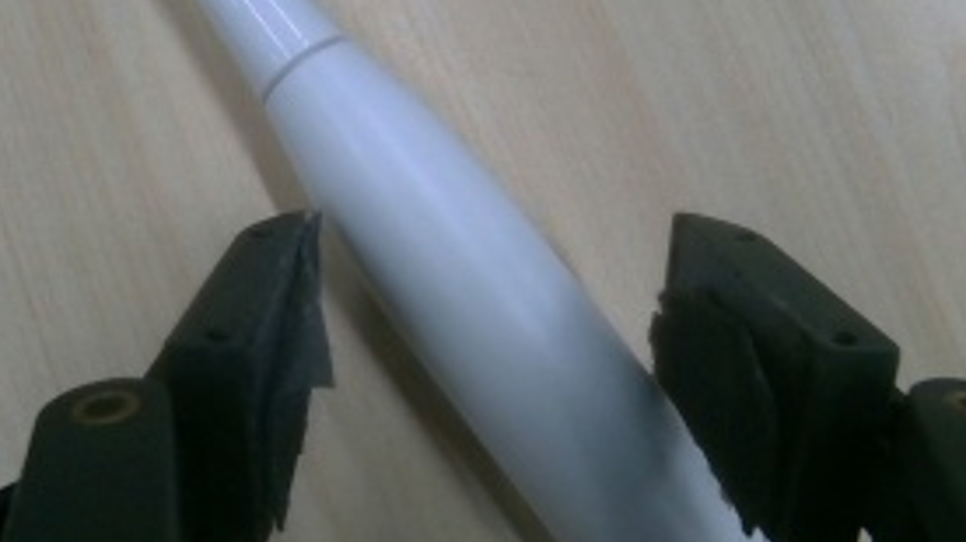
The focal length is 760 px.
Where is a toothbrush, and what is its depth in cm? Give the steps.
Pixel: (523, 354)
Opposite edges: (372, 283), (496, 186)
Size in the image = √((496 - 372)² + (283 - 186)²) = 157 px
True size ≈ 2.0 cm
Distance from the camera = focal length · true size / size in the image = 760 · 2.0 / 157 = 9.7 cm
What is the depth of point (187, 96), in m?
0.124
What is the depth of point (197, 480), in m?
0.067
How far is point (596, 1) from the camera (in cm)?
13.8
